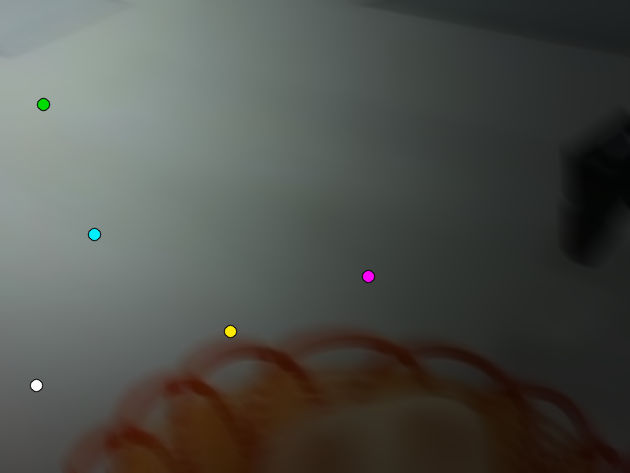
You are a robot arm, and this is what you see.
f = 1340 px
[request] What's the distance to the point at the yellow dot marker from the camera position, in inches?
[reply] 19.5 inches
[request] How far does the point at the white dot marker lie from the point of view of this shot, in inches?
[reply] 17.5 inches
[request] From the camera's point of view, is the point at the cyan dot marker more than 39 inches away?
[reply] No
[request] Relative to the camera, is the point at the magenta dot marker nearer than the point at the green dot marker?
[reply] Yes
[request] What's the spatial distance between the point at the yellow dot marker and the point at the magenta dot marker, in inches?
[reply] 3.2 inches
